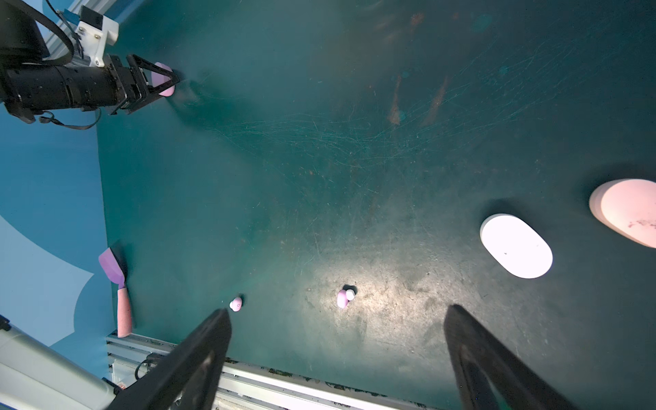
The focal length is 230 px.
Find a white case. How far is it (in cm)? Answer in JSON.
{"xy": [516, 245], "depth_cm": 21.2}
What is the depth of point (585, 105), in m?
0.209
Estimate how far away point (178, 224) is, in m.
0.481
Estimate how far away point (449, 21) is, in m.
0.255
